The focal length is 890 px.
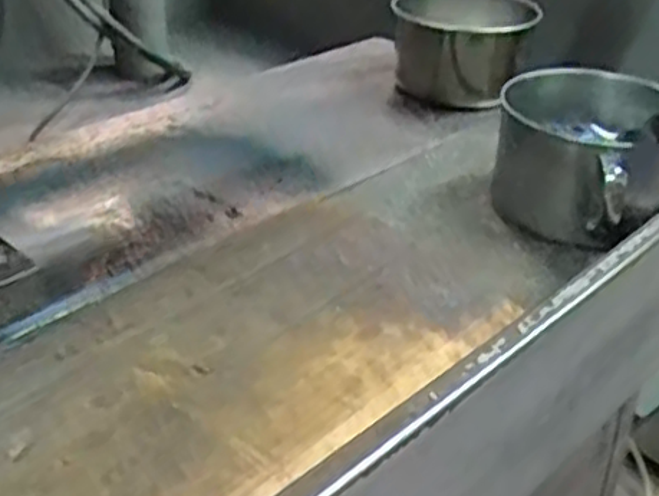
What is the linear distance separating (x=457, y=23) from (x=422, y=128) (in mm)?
155

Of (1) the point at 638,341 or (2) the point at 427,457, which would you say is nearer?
(2) the point at 427,457

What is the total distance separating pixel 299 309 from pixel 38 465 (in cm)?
16.5

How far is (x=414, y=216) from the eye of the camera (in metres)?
0.660

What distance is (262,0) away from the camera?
1.439 m

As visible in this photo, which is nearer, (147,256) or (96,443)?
(96,443)

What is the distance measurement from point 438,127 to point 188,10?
2.189 feet

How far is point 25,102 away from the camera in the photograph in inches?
44.95

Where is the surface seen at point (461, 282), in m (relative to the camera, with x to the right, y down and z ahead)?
(0.081, 0.021, 0.541)

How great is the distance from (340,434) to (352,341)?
66 millimetres

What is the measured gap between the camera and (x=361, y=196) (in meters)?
0.682

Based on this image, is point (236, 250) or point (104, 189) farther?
point (104, 189)

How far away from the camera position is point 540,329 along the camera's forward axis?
49.1 cm

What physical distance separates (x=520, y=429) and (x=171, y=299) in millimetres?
217

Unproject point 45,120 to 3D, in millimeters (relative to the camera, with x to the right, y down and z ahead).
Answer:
(-343, -154, 1076)

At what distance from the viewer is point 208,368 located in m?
0.468

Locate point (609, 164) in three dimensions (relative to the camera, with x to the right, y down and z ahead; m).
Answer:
(0.180, -0.054, 0.568)

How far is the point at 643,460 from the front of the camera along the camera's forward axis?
5.172 ft

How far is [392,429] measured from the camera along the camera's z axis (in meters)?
0.423

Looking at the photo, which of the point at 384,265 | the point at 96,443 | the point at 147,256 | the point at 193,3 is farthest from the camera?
the point at 193,3

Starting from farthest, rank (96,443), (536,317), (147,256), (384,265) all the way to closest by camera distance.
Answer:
(147,256)
(384,265)
(536,317)
(96,443)

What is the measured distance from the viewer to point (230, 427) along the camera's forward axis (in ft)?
1.432

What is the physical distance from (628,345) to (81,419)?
353mm
